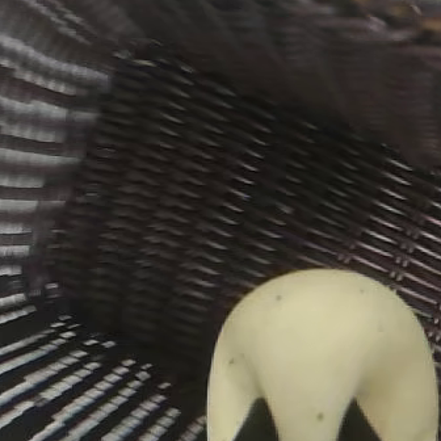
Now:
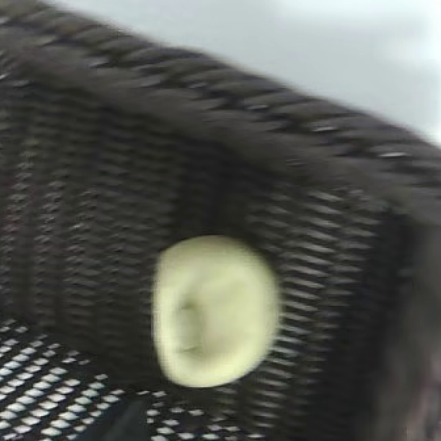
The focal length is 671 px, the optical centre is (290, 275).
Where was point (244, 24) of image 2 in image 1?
out of view
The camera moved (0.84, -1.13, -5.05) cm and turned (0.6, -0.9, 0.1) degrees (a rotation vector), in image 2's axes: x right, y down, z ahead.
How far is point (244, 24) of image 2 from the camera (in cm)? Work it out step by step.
In image 1: out of view, so can't triangulate
Depth ≈ 30.3 cm
